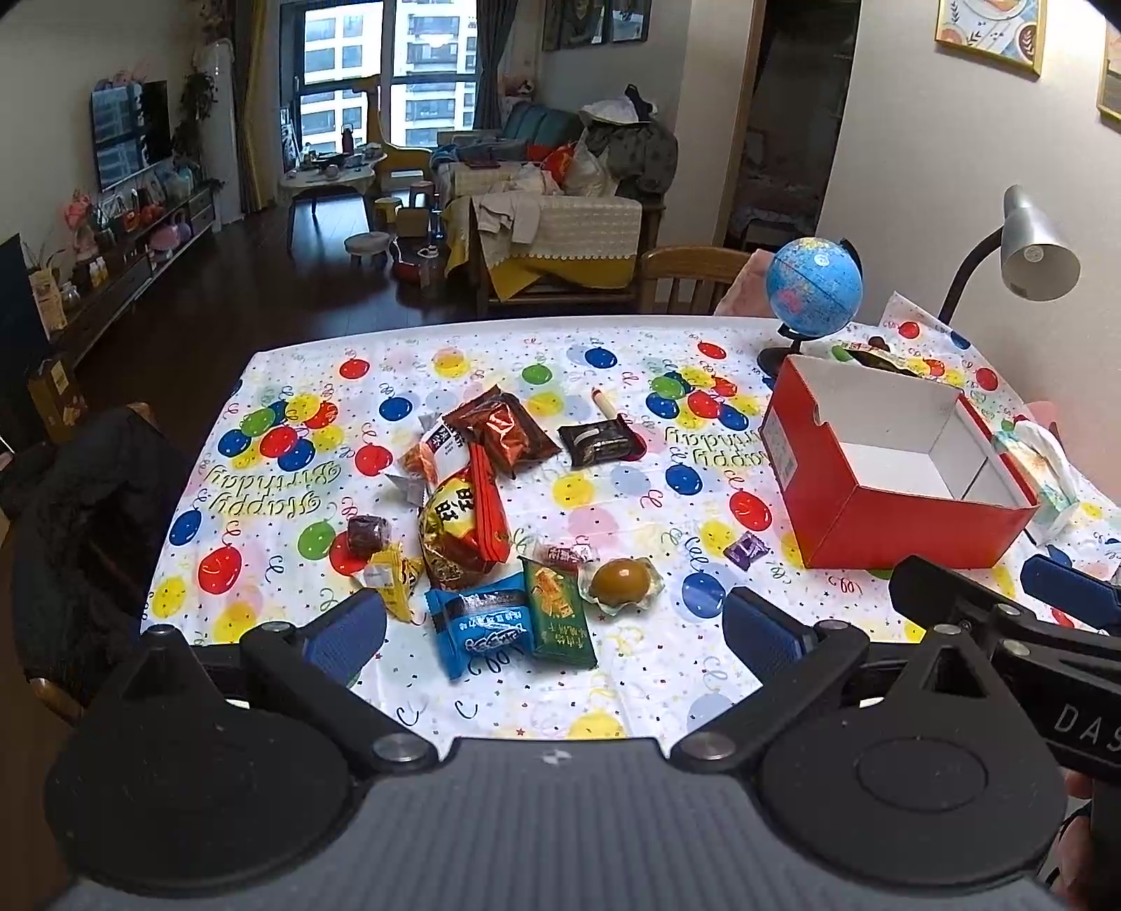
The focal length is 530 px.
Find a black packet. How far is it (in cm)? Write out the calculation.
Location: (600, 440)
Opposite edges: (566, 447), (635, 438)
Size in pixels = sqrt((635 - 566)^2 + (447 - 438)^2) = 70 px
Actual size: about 7.1 cm
Distance from the camera = focal length * actual size / size in pixels = 530 * 7.1 / 70 = 53.8 cm
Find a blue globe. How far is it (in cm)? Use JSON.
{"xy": [813, 284], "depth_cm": 58.1}
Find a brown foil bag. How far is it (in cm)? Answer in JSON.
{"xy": [501, 428], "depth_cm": 49.5}
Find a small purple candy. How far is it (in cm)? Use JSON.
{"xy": [747, 549], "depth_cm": 45.7}
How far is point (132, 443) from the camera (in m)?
0.514
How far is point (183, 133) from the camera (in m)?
2.722
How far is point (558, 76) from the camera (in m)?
3.110
